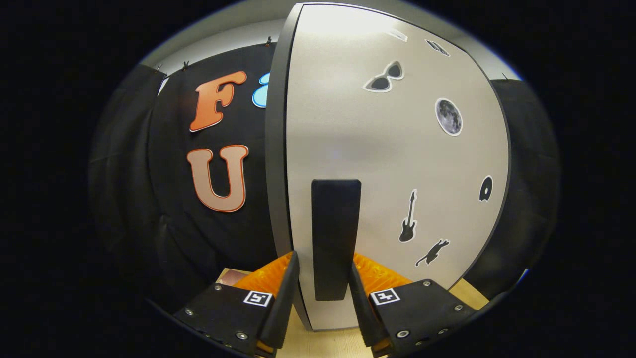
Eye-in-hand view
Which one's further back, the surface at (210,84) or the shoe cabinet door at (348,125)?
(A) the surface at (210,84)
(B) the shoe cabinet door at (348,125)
(A) the surface at (210,84)
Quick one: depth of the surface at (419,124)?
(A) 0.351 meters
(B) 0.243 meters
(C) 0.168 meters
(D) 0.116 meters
(D) 0.116 meters
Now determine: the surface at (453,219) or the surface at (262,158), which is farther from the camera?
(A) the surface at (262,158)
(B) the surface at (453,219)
(A) the surface at (262,158)
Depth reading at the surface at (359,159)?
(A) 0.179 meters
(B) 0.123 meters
(B) 0.123 meters
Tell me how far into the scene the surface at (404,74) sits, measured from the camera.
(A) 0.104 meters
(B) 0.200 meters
(A) 0.104 meters
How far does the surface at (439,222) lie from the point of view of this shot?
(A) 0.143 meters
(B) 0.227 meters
(A) 0.143 meters
